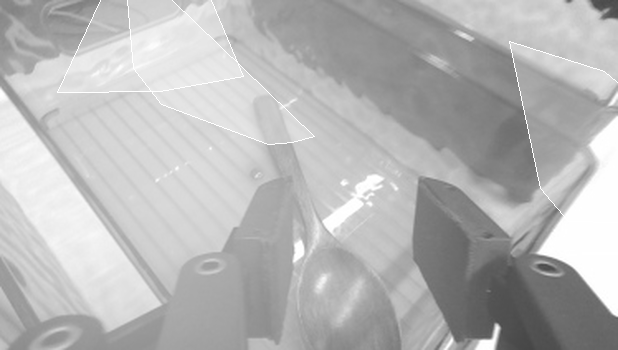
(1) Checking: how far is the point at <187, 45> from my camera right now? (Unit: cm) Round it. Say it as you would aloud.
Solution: twenty-seven centimetres
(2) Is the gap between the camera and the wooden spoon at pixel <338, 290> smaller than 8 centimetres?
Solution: no
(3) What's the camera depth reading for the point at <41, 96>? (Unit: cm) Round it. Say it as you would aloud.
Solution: twenty-three centimetres
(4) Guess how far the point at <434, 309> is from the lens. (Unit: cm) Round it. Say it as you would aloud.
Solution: seventeen centimetres
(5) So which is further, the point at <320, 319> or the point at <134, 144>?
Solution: the point at <134, 144>
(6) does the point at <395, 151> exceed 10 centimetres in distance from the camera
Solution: yes
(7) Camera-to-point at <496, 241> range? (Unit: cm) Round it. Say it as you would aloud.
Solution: seven centimetres
